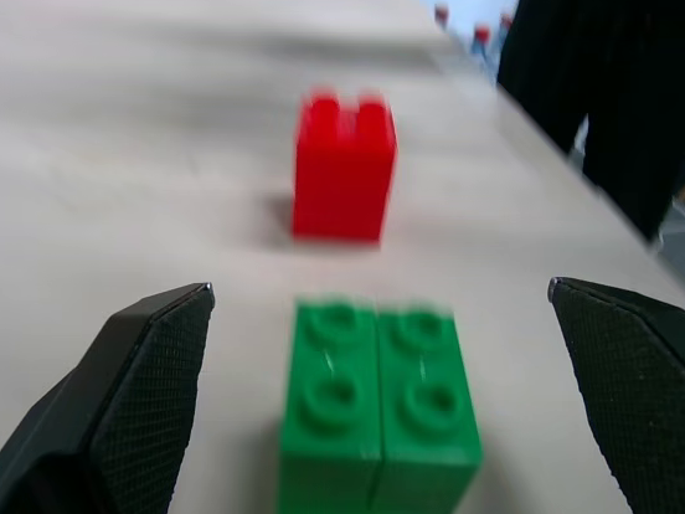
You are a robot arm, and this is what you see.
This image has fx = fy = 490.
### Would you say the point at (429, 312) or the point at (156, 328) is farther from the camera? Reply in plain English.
The point at (429, 312) is deeper.

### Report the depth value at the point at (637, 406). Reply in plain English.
The camera is 73 mm from the point at (637, 406).

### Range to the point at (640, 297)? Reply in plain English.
That's 81 mm.

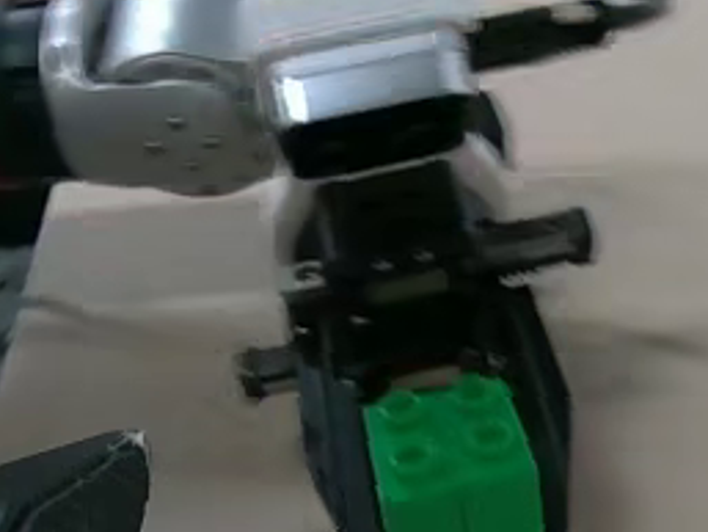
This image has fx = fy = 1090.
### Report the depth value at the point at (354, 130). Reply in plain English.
The camera is 245 mm from the point at (354, 130).

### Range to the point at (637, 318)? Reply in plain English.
That's 325 mm.

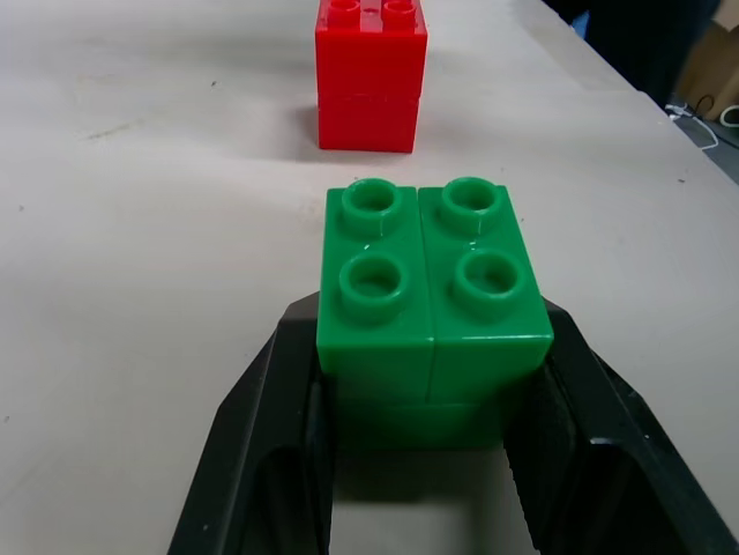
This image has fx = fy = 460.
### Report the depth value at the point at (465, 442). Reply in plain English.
The camera is 83 mm from the point at (465, 442).

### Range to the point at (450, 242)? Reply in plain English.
That's 77 mm.

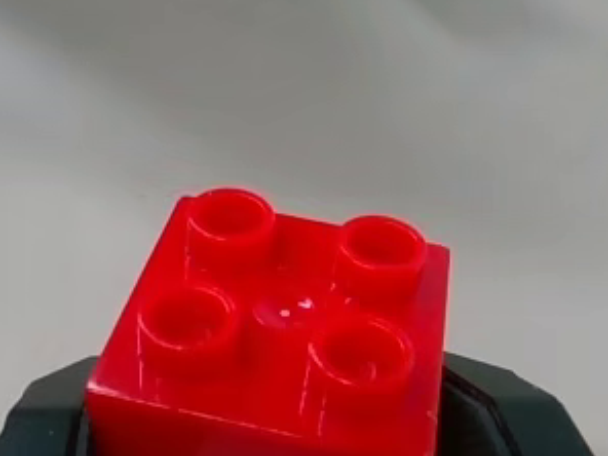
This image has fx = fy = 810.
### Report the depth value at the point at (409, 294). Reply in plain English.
The camera is 86 mm from the point at (409, 294).

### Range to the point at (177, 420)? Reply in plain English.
That's 71 mm.

